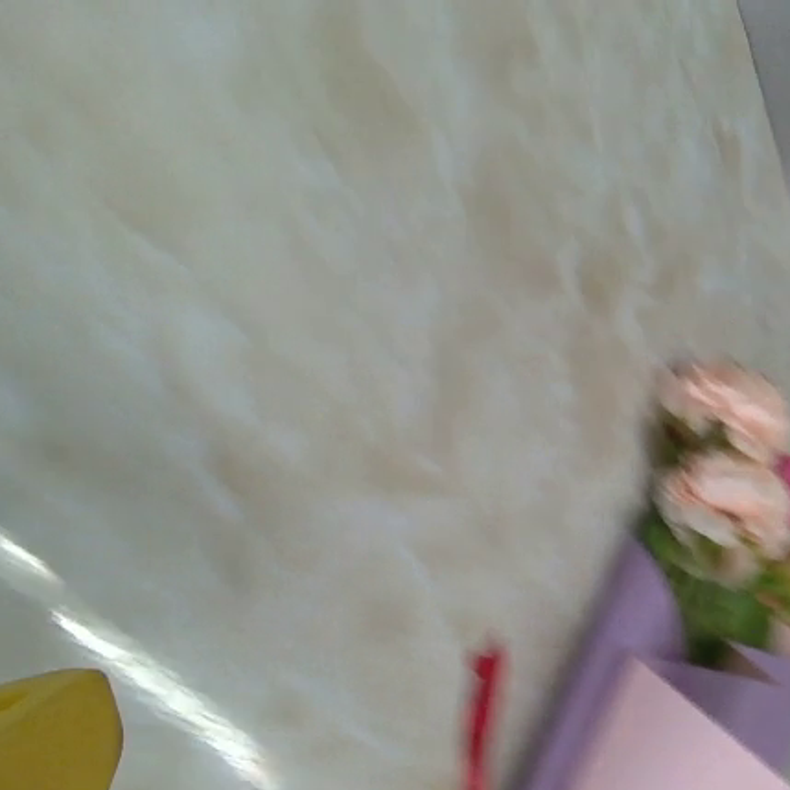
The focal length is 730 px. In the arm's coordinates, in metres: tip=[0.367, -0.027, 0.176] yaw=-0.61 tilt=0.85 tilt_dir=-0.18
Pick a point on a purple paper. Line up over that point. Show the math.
Purple paper: pixel (766, 708)
Going straight down, the gripper lands at: (74, 510)
Gap right in the image ~ 0.322 m
Gap up in the image ~ -0.150 m
Image right, in the arm's axes = (cos(yaw), sin(yaw)) = (cos(-0.61), sin(-0.61)) = (0.820, -0.573)
Image up, in the arm's axes = (-sin(yaw), cos(yaw)) = (0.573, 0.820)
Move = gap right * image right + gap up * image up = 0.322 * (0.820, -0.573) + (-0.150) * (0.573, 0.820) = (0.178, -0.308) m
New position = tip + move = (0.367, -0.027) + (0.178, -0.308) = (0.545, -0.335) m
Length of the move = sqrt(0.178**2 + (-0.308)**2) = 0.356 m
Already lined up (within 0.02 m)? 0.356 >= 0.02, so no
